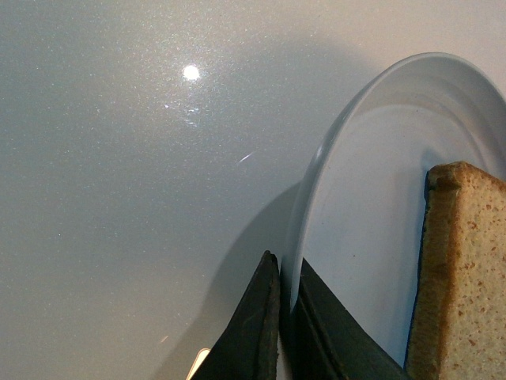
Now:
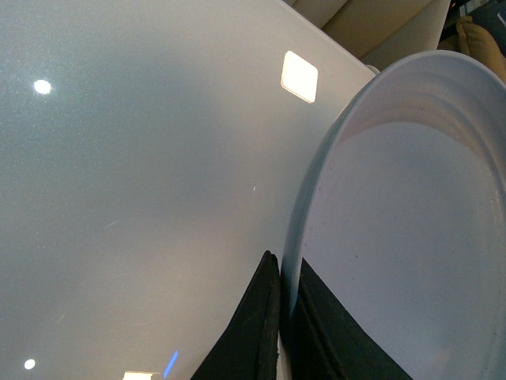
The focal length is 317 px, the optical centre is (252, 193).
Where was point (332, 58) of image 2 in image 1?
out of view
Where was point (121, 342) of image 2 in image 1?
out of view
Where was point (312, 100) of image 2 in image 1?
out of view
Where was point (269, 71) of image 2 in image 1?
out of view
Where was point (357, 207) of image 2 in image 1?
moved
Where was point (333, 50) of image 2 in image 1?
out of view
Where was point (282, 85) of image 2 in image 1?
out of view
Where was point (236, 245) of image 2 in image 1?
out of view
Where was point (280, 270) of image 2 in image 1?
on the gripper
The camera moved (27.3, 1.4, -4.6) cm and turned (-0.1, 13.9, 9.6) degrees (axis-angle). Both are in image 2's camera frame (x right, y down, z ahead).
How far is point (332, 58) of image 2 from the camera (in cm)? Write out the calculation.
Match in image 1: out of view, so can't triangulate
Estimated depth ≈ 60.3 cm
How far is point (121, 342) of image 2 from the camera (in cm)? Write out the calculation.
Match in image 1: out of view, so can't triangulate
Estimated depth ≈ 31.1 cm
